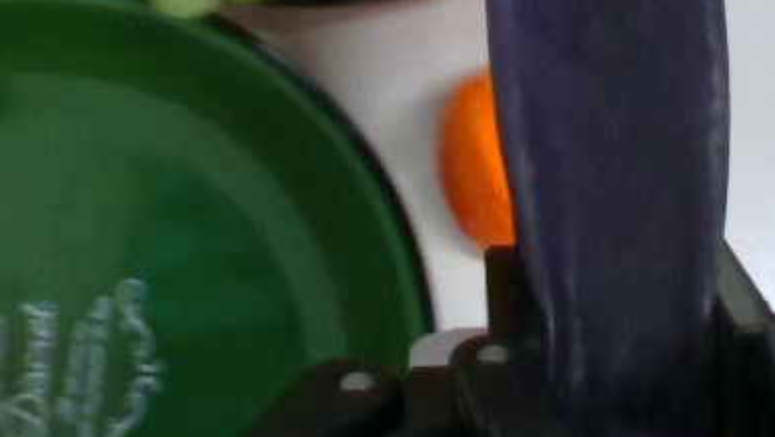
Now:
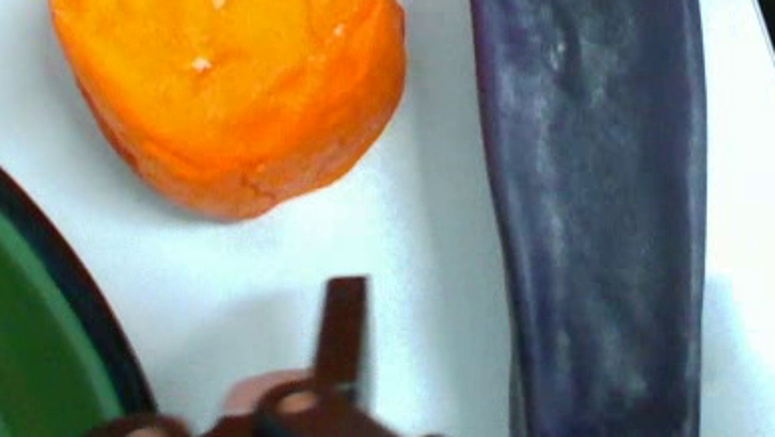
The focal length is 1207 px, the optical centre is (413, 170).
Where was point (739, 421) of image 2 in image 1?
out of view
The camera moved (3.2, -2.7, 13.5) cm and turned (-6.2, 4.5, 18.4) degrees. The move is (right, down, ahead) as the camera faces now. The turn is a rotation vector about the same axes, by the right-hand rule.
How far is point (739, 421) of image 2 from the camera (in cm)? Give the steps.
In image 1: out of view, so can't triangulate
Depth ≈ 23.4 cm
